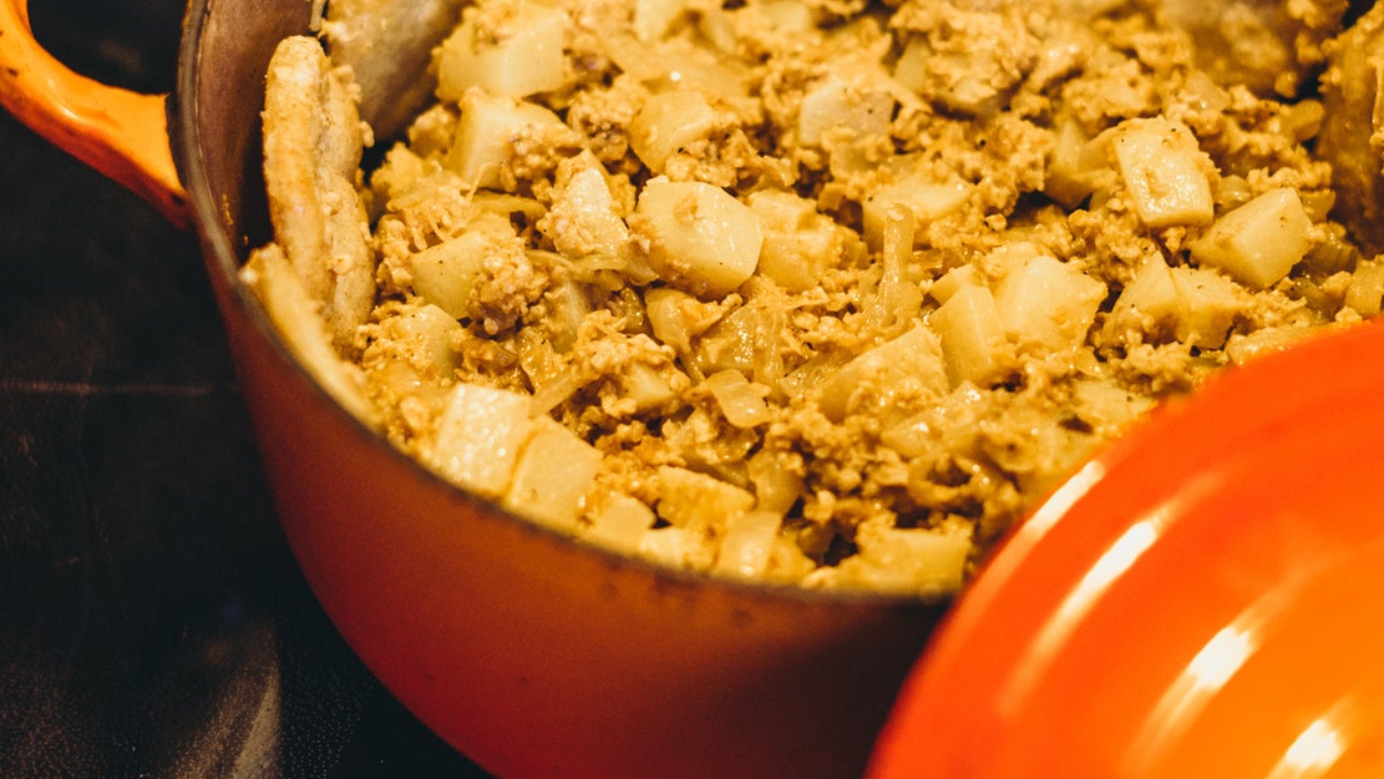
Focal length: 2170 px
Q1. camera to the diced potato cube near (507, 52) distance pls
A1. ~37.1 cm

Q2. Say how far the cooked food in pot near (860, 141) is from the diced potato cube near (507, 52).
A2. ~6.2 cm

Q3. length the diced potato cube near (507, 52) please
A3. ~2.3 cm

